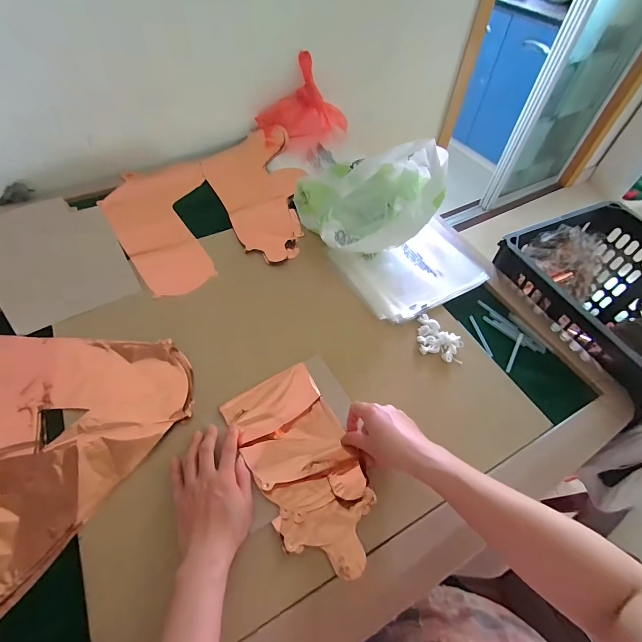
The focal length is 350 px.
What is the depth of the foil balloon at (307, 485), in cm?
44.2
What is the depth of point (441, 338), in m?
0.54
